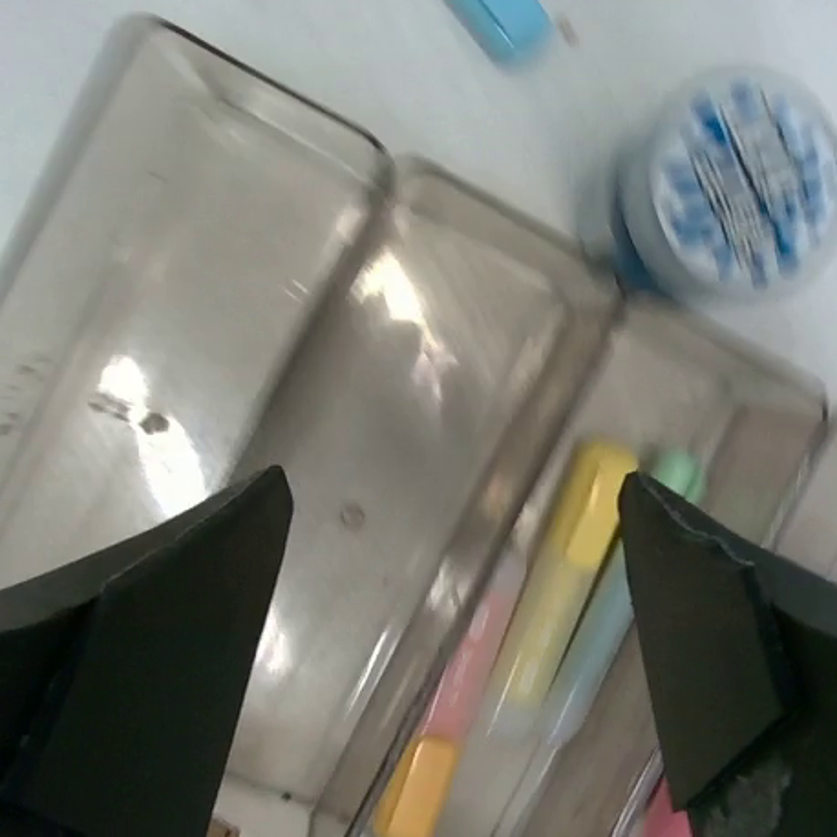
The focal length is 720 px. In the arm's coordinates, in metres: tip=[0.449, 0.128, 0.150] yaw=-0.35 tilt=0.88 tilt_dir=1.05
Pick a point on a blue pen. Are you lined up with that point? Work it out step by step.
Blue pen: at (605, 622)
Spot straight below the gripper: (398, 442)
Gap right in the image ≈ 0.086 m
Gap up in the image ≈ -0.075 m
Image right, in the arm's axes = (cos(yaw), sin(yaw)) = (cos(-0.35), sin(-0.35)) = (0.939, -0.343)
Image up, in the arm's axes = (-sin(yaw), cos(yaw)) = (0.343, 0.939)
Move = gap right × image right + gap up × image up = 0.086 × (0.939, -0.343) + (-0.075) × (0.343, 0.939) = (0.055, -0.100) m
Target = tip + move = (0.449, 0.128) + (0.055, -0.100) = (0.504, 0.028) m
Distance to move = √(0.055² + (-0.100)²) = 0.114 m
Lined up (within 0.02 m)? 0.114 ≥ 0.02, so no
